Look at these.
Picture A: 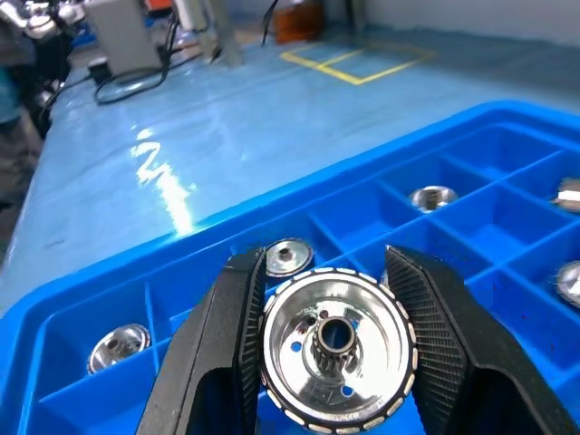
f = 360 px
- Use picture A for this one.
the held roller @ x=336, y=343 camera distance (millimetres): 77
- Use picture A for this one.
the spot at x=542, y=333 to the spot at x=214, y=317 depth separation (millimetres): 97
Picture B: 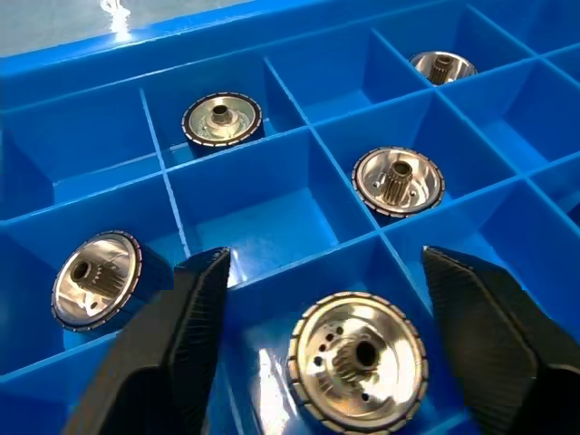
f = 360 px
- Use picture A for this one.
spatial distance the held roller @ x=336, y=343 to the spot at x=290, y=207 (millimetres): 147
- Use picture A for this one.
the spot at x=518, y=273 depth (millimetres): 183
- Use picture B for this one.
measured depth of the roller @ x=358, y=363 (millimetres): 97
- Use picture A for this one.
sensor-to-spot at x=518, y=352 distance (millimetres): 62
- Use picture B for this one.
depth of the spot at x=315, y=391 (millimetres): 94
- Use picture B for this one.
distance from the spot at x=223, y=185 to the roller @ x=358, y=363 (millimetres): 84
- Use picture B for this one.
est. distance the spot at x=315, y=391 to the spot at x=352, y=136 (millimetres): 102
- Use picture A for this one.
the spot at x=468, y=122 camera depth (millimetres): 255
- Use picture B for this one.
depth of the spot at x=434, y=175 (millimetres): 143
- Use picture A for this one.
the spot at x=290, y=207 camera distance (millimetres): 220
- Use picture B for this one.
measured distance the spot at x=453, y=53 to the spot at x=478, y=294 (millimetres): 176
